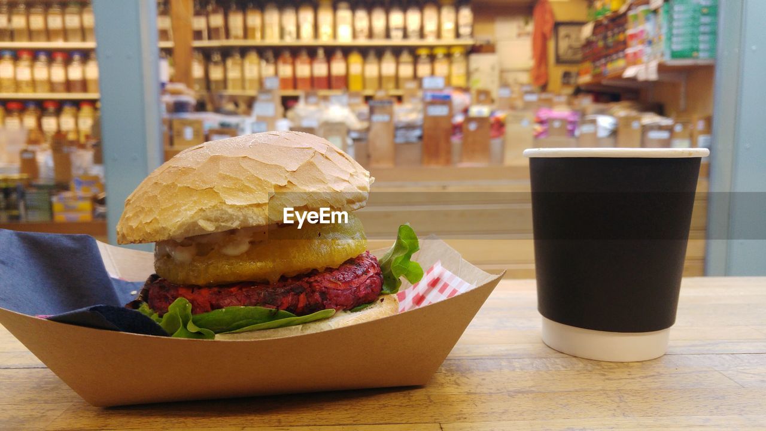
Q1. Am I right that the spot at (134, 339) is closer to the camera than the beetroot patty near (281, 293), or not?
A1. Yes.

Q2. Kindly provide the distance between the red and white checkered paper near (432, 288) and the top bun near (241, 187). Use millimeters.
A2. 112 millimetres.

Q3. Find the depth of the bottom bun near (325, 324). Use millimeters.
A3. 288 millimetres.

